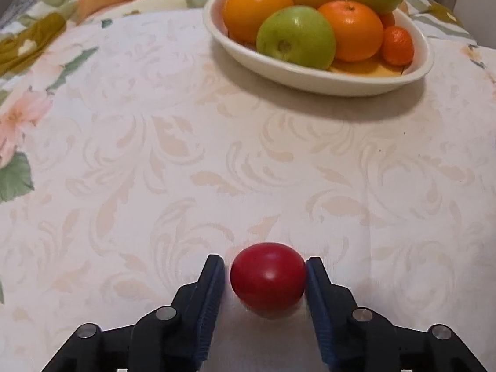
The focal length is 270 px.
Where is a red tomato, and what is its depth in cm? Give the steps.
Location: (268, 273)
Edges: (234, 260), (302, 294)
Size in pixels = √((302 - 234)² + (294 - 260)²) = 76 px
Actual size ≈ 3.2 cm
Depth = focal length · actual size / size in pixels = 270 · 3.2 / 76 = 11.4 cm
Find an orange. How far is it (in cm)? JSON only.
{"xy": [355, 25], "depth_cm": 16.3}
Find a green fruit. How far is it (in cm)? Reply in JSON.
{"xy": [297, 35], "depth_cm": 14.6}
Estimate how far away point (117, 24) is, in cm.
24.2
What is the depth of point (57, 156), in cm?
15.6
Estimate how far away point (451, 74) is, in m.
0.219
